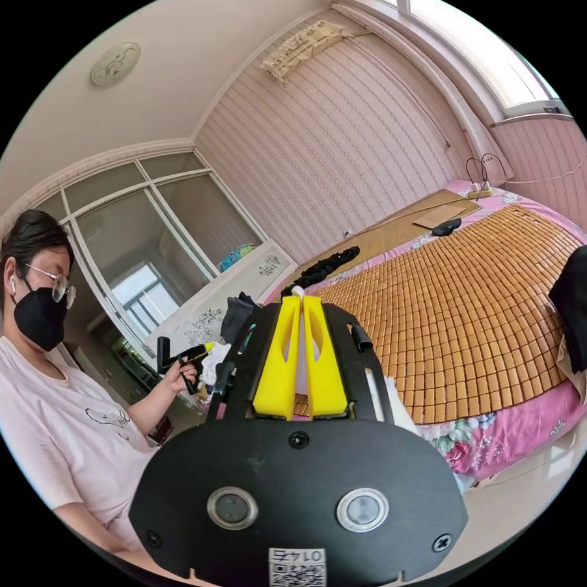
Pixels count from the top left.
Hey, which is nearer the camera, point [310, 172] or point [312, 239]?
point [310, 172]
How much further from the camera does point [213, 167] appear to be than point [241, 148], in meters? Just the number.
0.28
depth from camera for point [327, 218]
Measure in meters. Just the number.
1.91
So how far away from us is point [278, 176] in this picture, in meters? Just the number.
1.82
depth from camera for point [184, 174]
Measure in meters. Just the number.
1.73
